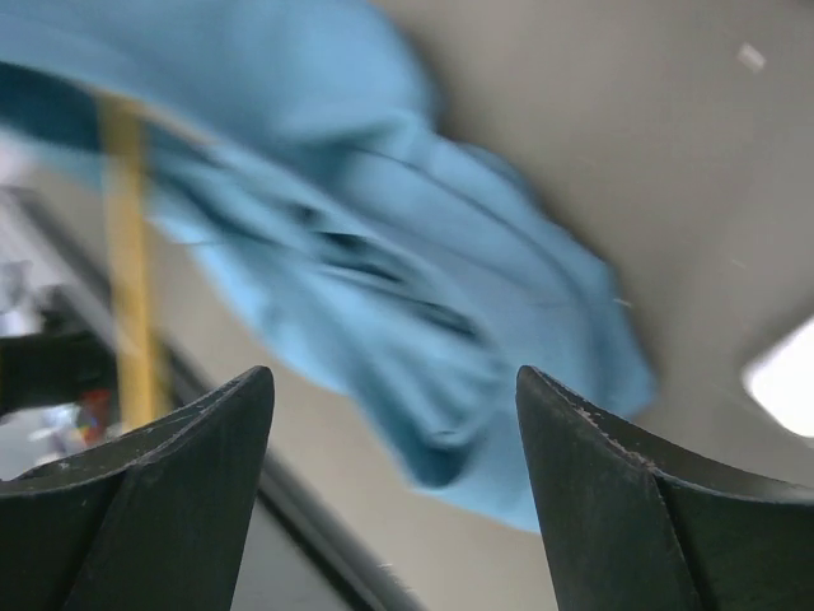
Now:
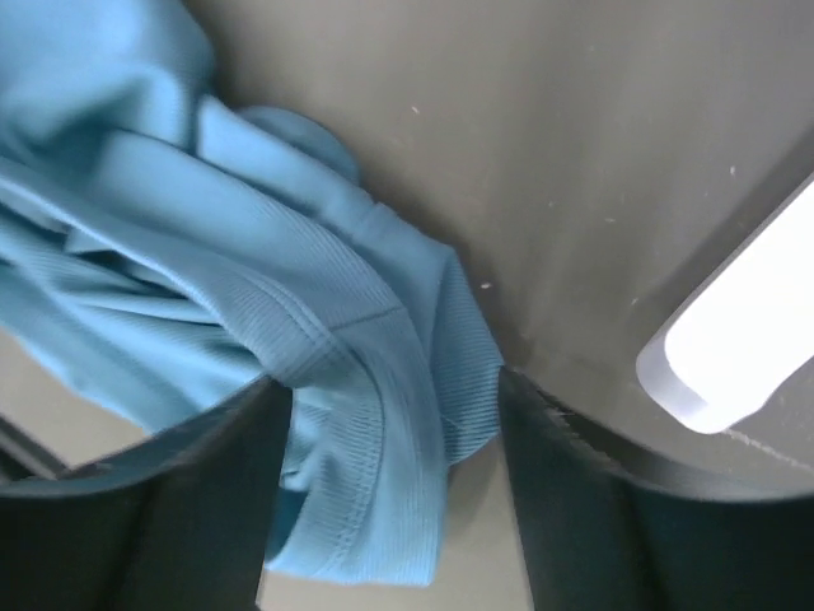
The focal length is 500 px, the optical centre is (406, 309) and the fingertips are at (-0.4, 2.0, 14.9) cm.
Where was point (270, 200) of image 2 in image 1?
[480, 213]
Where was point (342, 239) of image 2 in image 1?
[531, 247]
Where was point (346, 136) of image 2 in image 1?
[530, 173]
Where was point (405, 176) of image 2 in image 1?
[575, 207]
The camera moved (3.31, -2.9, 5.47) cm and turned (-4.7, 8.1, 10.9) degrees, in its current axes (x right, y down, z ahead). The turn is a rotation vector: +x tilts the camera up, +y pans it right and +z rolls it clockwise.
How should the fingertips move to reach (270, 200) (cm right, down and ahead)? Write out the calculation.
Match in image 1: (480, 213)
Lens distortion: small
Corrected for the turn = (480, 213) rotated by (4.7, -8.1, -10.9) degrees = (386, 165)
Shift in x = 386 − 270 = 116 px
Pixels from centre = 386 − 406 = -20 px
Depth = (focal length × move right − pixels from centre × move ahead) ÷ shift = (500 × 3.31 − (-20) × 5.47) ÷ 116 = (1655 − (-109.4)) ÷ 116 = 1764.4 ÷ 116 = 15.2 cm
Right of the camera = (x − centre x) × depth ÷ focal length = (270 − 406) × 15.2 ÷ 500 = -4.1 cm
Down from the camera = (y − centre y) × depth ÷ focal length = (200 − 309) × 15.2 ÷ 500 = -3.3 cm
From the fingertips = (right, down, depth) − fingertips = (-4.1, -3.3, 15.2) − (-0.4, 2.0, 14.9) = (-3.7, -5.3, 0.3) cm
Between the fingers? no
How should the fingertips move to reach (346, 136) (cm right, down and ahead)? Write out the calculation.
Match in image 1: (530, 173)
Lens distortion: small
Corrected for the turn = (530, 173) rotated by (4.7, -8.1, -10.9) degrees = (428, 117)
Shift in x = 428 − 346 = 82 px
Pixels from centre = 428 − 406 = 22 px
Depth = (focal length × move right − pixels from centre × move ahead) ÷ shift = (500 × 3.31 − 22 × 5.47) ÷ 82 = (1655 − 120.34) ÷ 82 = 1534.66 ÷ 82 = 18.7 cm
Right of the camera = (x − centre x) × depth ÷ focal length = (346 − 406) × 18.7 ÷ 500 = -2.2 cm
Down from the camera = (y − centre y) × depth ÷ focal length = (136 − 309) × 18.7 ÷ 500 = -6.5 cm
From the fingertips = (right, down, depth) − fingertips = (-2.2, -6.5, 18.7) − (-0.4, 2.0, 14.9) = (-1.8, -8.5, 3.8) cm
Between the fingers? no
